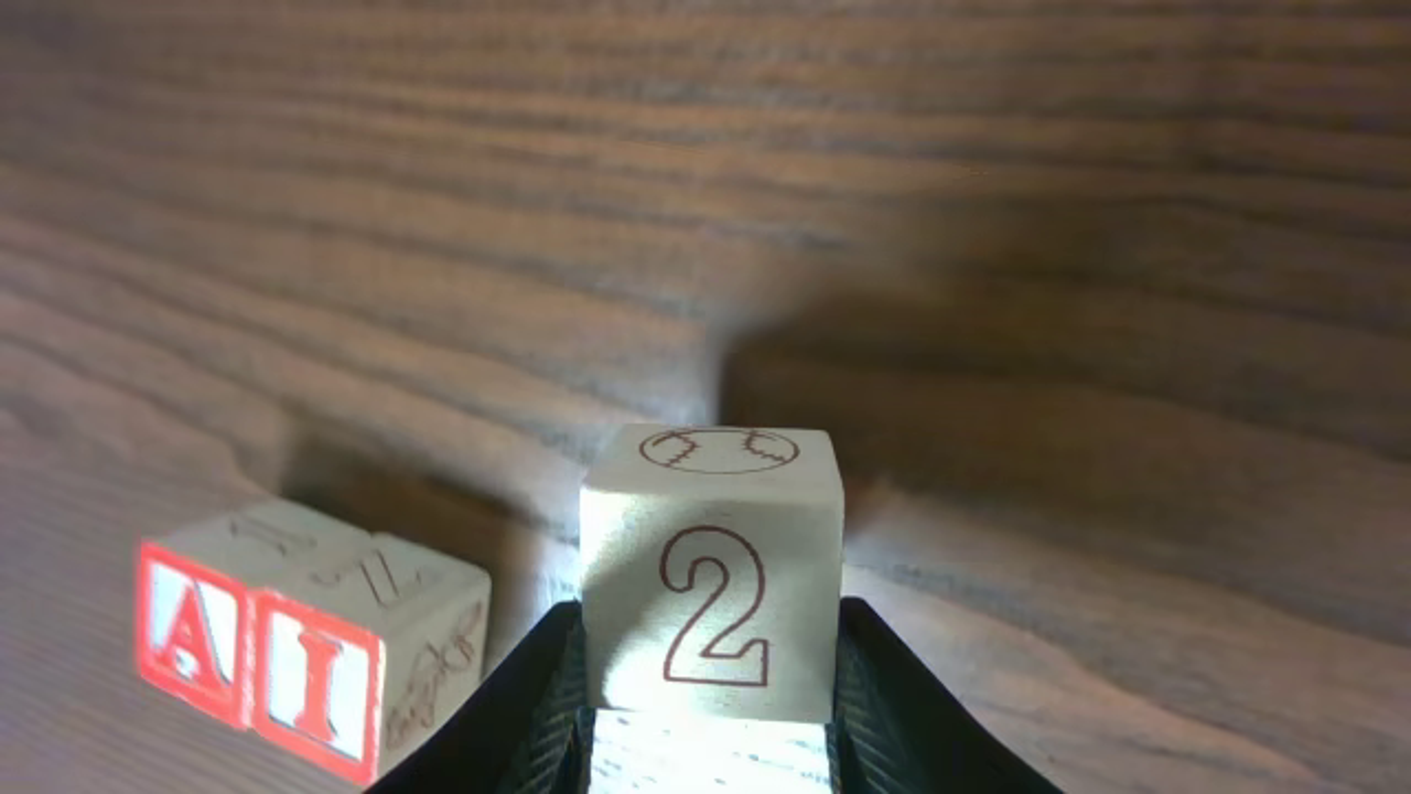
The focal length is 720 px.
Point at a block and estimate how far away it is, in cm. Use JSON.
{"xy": [713, 499], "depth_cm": 8.5}
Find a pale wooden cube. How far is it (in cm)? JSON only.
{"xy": [203, 565], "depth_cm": 13.2}
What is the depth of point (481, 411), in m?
0.141
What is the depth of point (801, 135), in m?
0.113
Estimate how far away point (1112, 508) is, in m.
0.106
